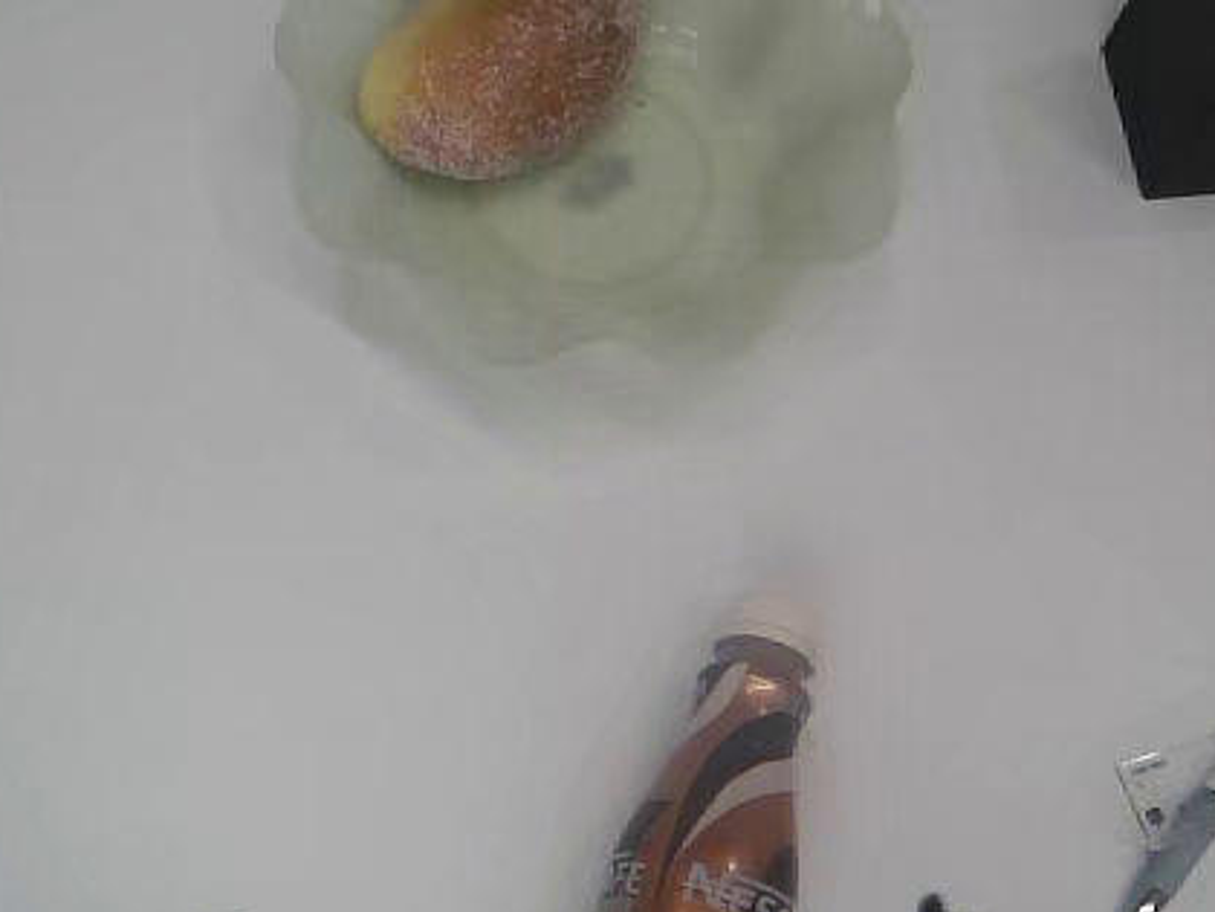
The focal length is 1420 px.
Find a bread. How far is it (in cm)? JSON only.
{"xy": [478, 88], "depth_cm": 48.4}
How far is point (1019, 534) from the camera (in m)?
0.502
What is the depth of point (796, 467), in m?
0.506
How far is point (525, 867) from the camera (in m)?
0.460
